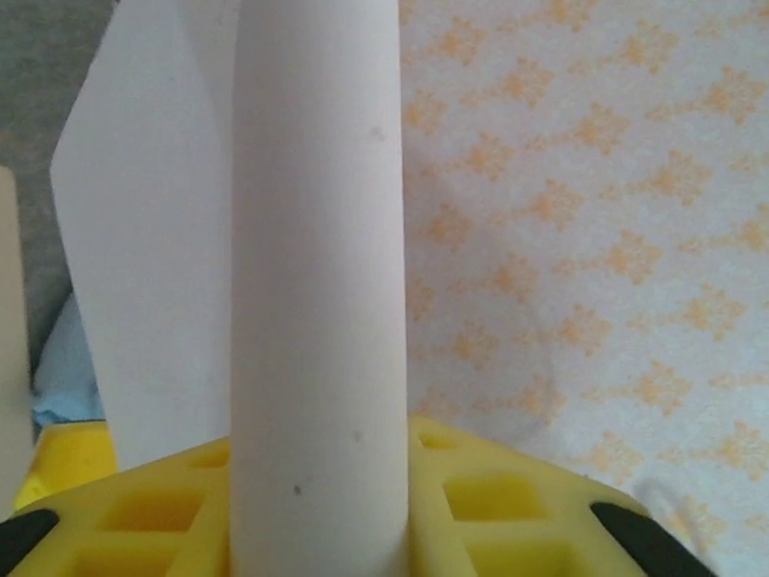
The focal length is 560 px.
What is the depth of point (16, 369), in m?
0.48
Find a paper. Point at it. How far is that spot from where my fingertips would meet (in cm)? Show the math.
Where the fingertips would meet: at (322, 443), depth ~ 9.4 cm
Paper: at (317, 340), depth ~ 5.8 cm
Forward = object depth - fingertip depth = 5.8 - 9.4 = -3.6 cm
Right of the fingertips ~ -0.1 cm
Down from the fingertips ~ -2.4 cm
Straight-line distance = sqrt(forward**2 + right**2 + down**2) = sqrt((-3.6)**2 + (-0.1)**2 + (-2.4)**2) = 4.3 cm
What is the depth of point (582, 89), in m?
0.60
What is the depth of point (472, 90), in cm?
64.4
